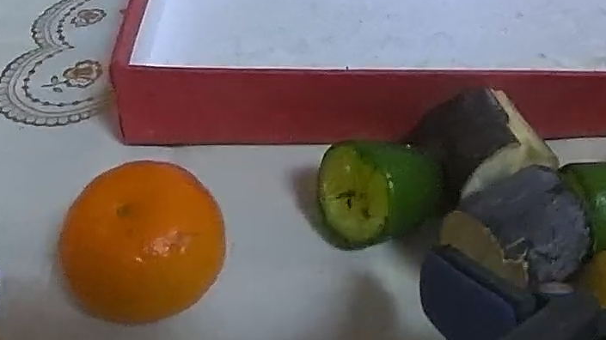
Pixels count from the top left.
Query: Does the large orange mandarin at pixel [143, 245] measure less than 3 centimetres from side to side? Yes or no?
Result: No
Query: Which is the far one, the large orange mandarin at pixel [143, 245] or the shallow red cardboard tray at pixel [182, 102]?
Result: The shallow red cardboard tray
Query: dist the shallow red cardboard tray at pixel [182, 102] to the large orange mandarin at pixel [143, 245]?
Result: Approx. 2.8 inches
